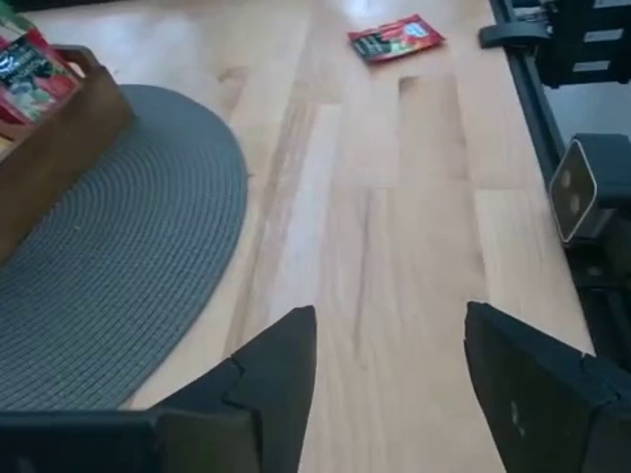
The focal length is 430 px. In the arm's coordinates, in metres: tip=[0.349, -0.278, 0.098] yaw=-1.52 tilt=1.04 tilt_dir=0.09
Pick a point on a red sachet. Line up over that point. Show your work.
Red sachet: pixel (395, 40)
Going straight down, the gripper lands at: (387, 435)
Error right in the picture ≈ 0.028 m
Error up in the picture ≈ 0.346 m
Picture right, in the arm's axes = (cos(yaw), sin(yaw)) = (cos(-1.52), sin(-1.52)) = (0.051, -0.999)
Picture up, in the arm's axes = (-sin(yaw), cos(yaw)) = (0.999, 0.051)
Move = error right · picture right + error up · picture up = 0.028 · (0.051, -0.999) + 0.346 · (0.999, 0.051) = (0.347, -0.010) m
Goal = tip + move = (0.349, -0.278) + (0.347, -0.010) = (0.696, -0.288) m
Length of the move = √(0.347² + (-0.010)²) = 0.347 m
Lined up to begin with (within 0.02 m)? 0.347 ≥ 0.02, so no
